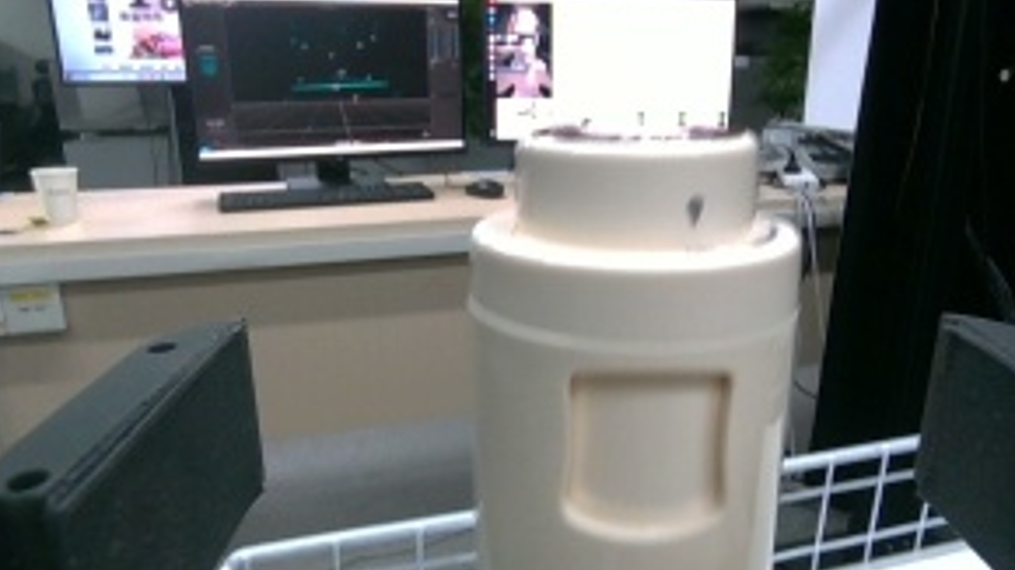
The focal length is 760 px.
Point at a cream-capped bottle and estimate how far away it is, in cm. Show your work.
Position in the image: (631, 400)
Edges: (477, 424), (782, 424)
Span in the image = 782 − 477 = 305 px
Real span ≈ 3.9 cm
Distance = focal length × real span / span in the image = 760 × 3.9 / 305 = 9.7 cm
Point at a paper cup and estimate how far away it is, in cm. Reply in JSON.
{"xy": [54, 194], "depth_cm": 133.3}
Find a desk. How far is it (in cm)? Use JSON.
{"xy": [138, 232], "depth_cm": 128.5}
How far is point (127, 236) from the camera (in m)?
1.264
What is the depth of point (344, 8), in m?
1.613
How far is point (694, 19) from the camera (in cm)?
179.5
